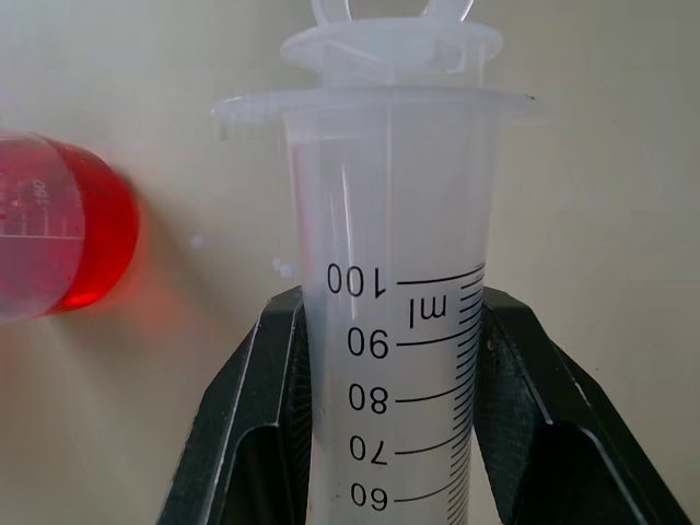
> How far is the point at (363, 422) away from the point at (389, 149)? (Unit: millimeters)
46 millimeters
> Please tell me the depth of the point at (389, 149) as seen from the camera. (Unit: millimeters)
64 millimeters
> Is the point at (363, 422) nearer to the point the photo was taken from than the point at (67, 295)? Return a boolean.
true
